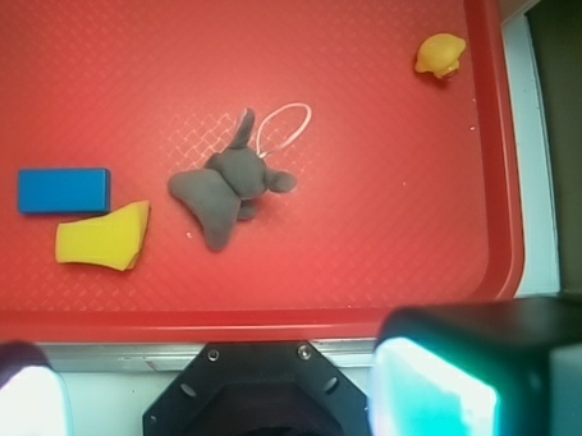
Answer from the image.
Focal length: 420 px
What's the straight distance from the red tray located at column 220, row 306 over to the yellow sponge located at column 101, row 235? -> A straight line from the red tray located at column 220, row 306 to the yellow sponge located at column 101, row 235 would be 9.1 cm long.
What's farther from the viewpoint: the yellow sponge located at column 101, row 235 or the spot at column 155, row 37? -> Between the yellow sponge located at column 101, row 235 and the spot at column 155, row 37, the one lying at greater depth is the spot at column 155, row 37.
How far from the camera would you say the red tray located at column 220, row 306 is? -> The red tray located at column 220, row 306 lies at roughly 28.0 cm from the camera.
